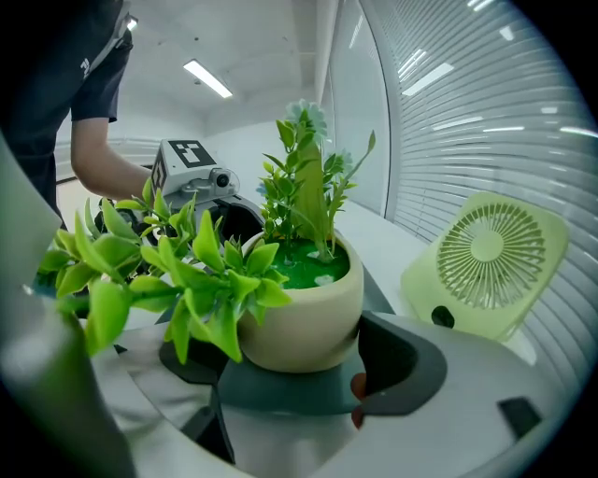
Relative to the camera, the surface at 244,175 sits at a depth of 298.6 cm.
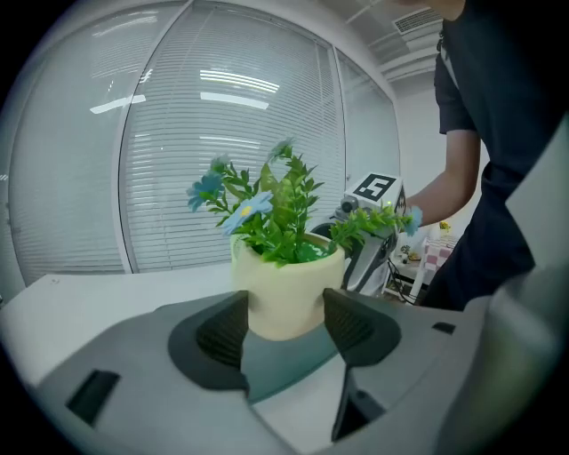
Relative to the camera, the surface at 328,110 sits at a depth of 51.3 cm.
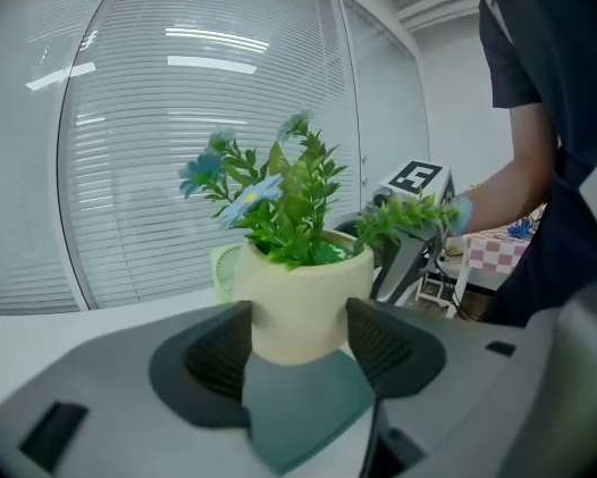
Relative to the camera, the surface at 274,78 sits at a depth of 37.2 cm.
